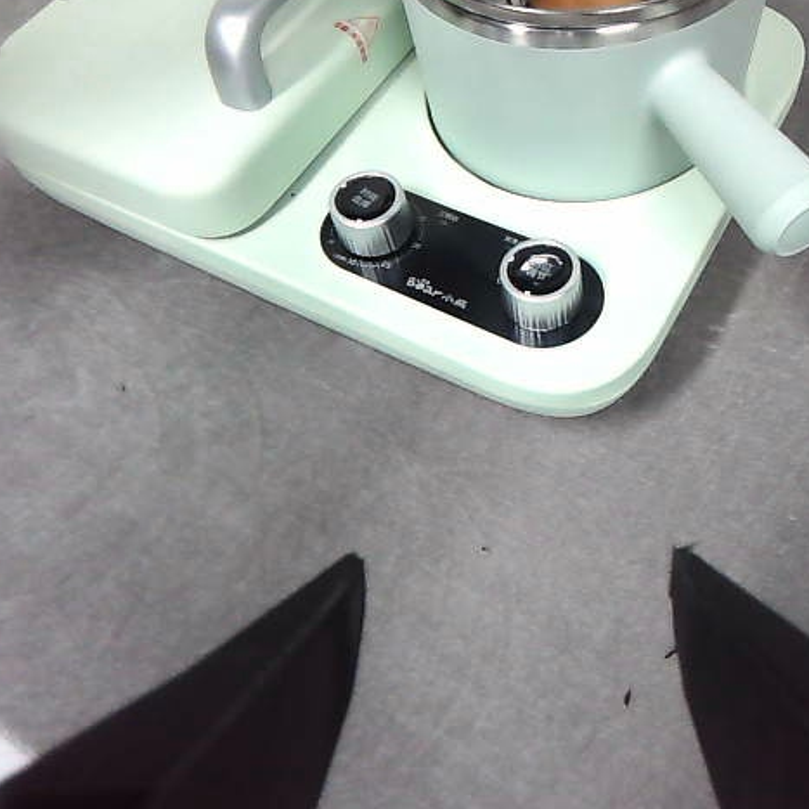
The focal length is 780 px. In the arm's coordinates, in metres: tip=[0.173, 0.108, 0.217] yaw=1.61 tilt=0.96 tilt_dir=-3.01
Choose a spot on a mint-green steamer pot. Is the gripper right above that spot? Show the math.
Mint-green steamer pot: at (581, 106)
Going straight down, the gripper lands at: (584, 766)
Error right in the image: about 0.016 m
Error up in the image: about 0.218 m
Image right, in the arm's axes = (cos(yaw), sin(yaw)) = (cos(1.61), sin(1.61)) = (-0.039, 0.999)
Image up, in the arm's axes = (-sin(yaw), cos(yaw)) = (-0.999, -0.039)
Move = error right * image right + error up * image up = 0.016 * (-0.039, 0.999) + 0.218 * (-0.999, -0.039) = (-0.218, 0.007) m
New position = tip + move = (0.173, 0.108) + (-0.218, 0.007) = (-0.045, 0.115) m
Distance to move = sqrt((-0.218)^2 + 0.007^2) = 0.218 m
Lined up (within 0.02 m)? 0.218 >= 0.02, so no
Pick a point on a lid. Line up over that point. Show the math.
Lid: at (101, 97)
Going straight down, the gripper lands at: (584, 766)
Error right in the image: about -0.204 m
Error up in the image: about 0.268 m
Image right, in the arm's axes = (cos(yaw), sin(yaw)) = (cos(1.61), sin(1.61)) = (-0.039, 0.999)
Image up, in the arm's axes = (-sin(yaw), cos(yaw)) = (-0.999, -0.039)
Move = error right * image right + error up * image up = -0.204 * (-0.039, 0.999) + 0.268 * (-0.999, -0.039) = (-0.260, -0.214) m
New position = tip + move = (0.173, 0.108) + (-0.260, -0.214) = (-0.087, -0.106) m
Distance to move = sqrt((-0.260)^2 + (-0.214)^2) = 0.337 m
Lined up already (within 0.02 m)? 0.337 >= 0.02, so no
